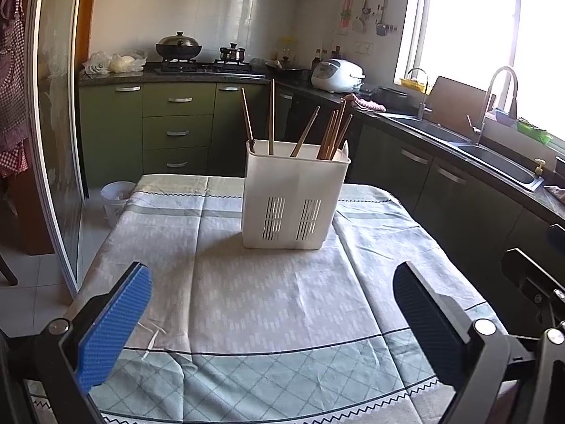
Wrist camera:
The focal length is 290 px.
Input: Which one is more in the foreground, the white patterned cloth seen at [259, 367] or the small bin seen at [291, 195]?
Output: The white patterned cloth.
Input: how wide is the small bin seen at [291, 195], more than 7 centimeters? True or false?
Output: True.
